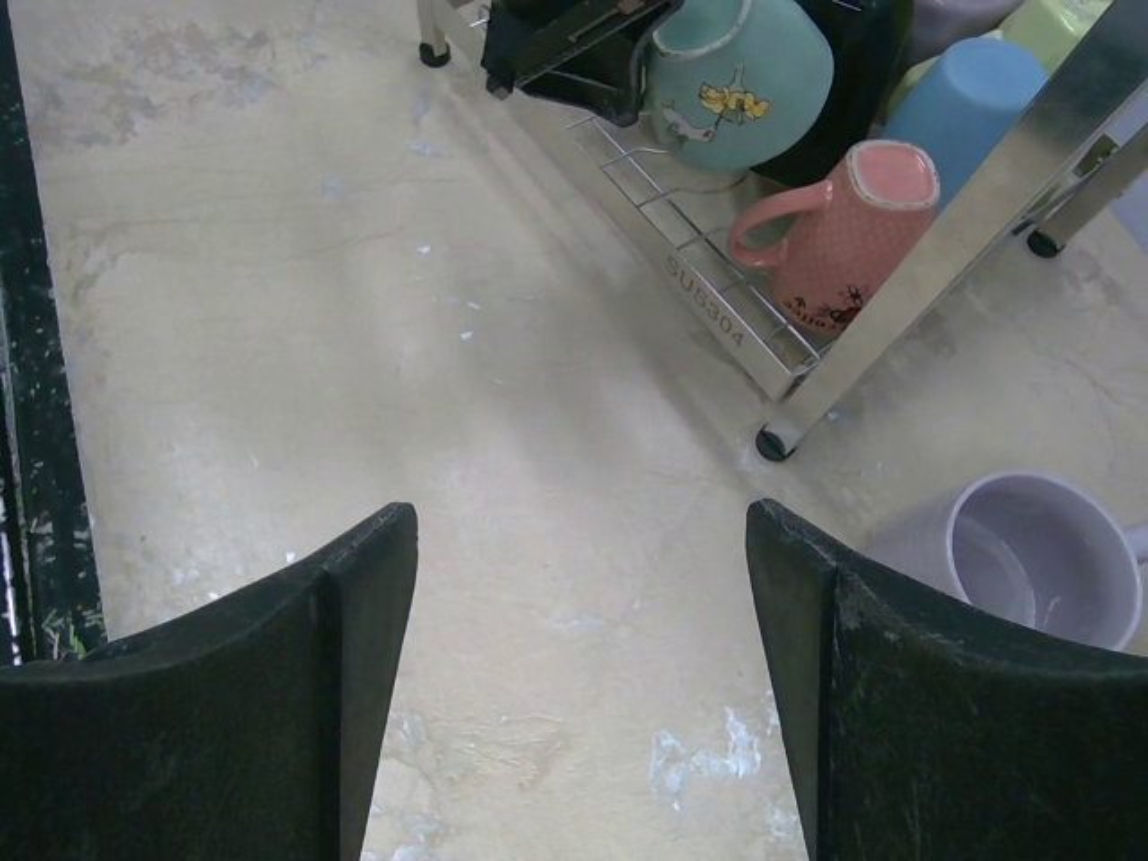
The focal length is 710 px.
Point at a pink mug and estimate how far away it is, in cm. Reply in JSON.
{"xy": [867, 214], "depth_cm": 32.2}
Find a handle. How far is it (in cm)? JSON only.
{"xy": [811, 198], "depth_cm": 33.8}
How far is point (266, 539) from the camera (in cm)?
38.4
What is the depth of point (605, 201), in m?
0.422
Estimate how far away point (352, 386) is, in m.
0.422
